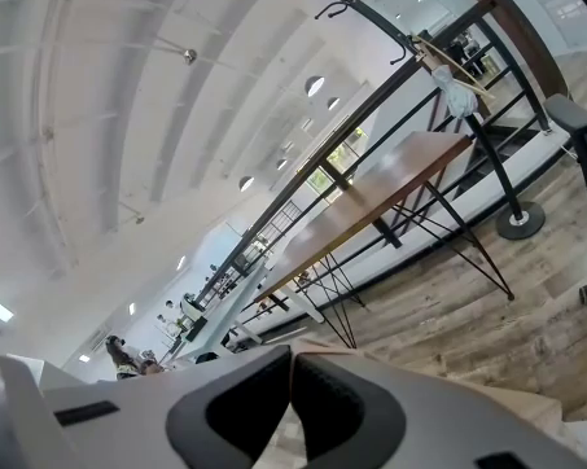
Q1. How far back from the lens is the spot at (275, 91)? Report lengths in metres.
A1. Roughly 4.734 m

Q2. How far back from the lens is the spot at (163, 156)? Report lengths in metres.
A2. Roughly 3.709 m

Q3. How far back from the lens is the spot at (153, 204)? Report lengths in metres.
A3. Roughly 4.380 m

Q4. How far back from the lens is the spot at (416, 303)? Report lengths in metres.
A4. Roughly 1.002 m

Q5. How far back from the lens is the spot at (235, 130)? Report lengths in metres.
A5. Roughly 4.949 m

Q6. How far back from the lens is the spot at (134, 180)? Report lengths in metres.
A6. Roughly 3.288 m

